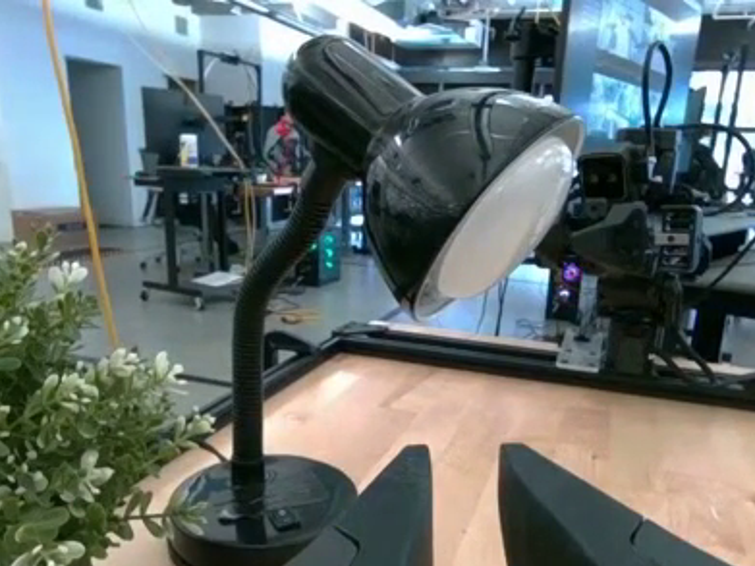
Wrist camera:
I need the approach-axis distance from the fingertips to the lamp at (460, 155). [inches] ~7.8 in
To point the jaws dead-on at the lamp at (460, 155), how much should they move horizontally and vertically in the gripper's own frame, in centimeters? 1.5 cm right; 4.3 cm up
